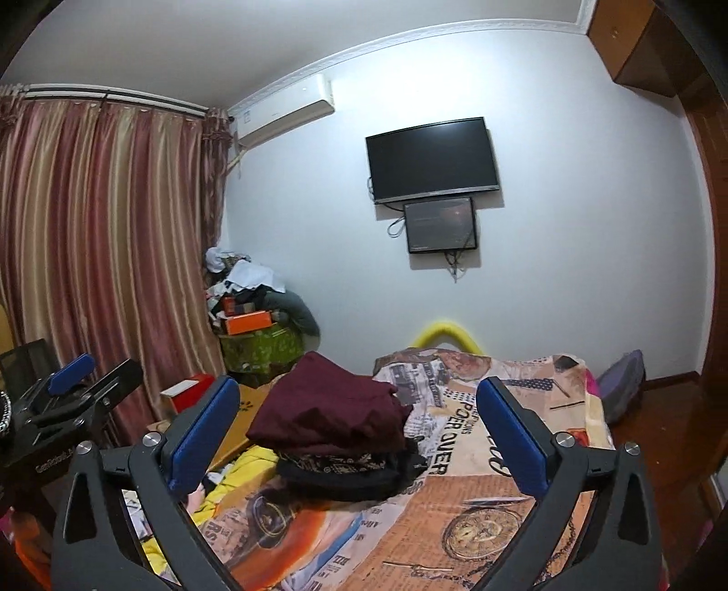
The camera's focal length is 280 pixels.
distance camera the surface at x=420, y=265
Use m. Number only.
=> 1.564
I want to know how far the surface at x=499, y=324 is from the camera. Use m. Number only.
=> 1.433
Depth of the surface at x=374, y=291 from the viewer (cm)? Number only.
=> 171.2
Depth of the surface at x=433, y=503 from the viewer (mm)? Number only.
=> 392
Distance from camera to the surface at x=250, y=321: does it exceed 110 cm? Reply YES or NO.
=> YES
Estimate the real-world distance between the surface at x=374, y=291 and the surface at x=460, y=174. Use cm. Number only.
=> 85.4
